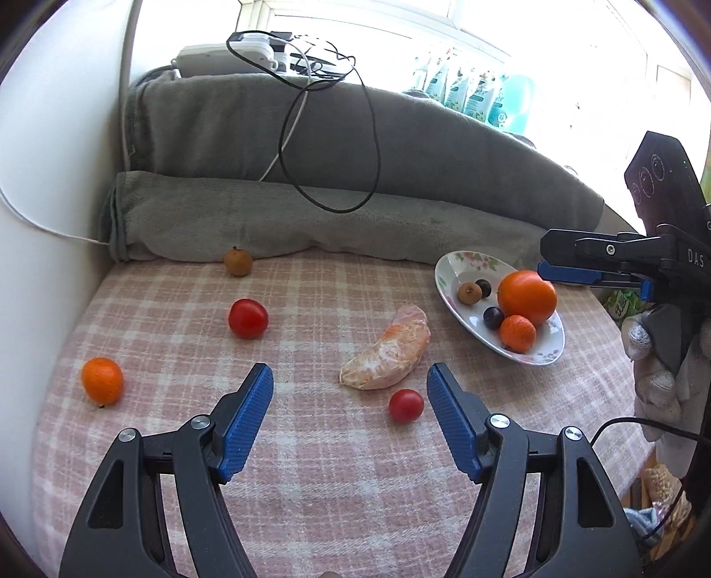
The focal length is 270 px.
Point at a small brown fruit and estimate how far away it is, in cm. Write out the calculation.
Position in the image: (238, 262)
Edge pixels: (232, 275), (243, 249)
Span in pixels = √((243 - 232)² + (275 - 249)²) = 28 px
Actual span ≈ 2.8 cm
Distance from the camera = focal length × actual span / span in pixels = 270 × 2.8 / 28 = 27.0 cm
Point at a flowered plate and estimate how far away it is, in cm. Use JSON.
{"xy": [457, 267], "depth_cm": 31.3}
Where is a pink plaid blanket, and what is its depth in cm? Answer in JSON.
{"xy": [344, 490], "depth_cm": 13.7}
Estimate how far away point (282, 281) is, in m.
0.27
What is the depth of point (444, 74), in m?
0.50
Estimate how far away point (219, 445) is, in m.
0.07
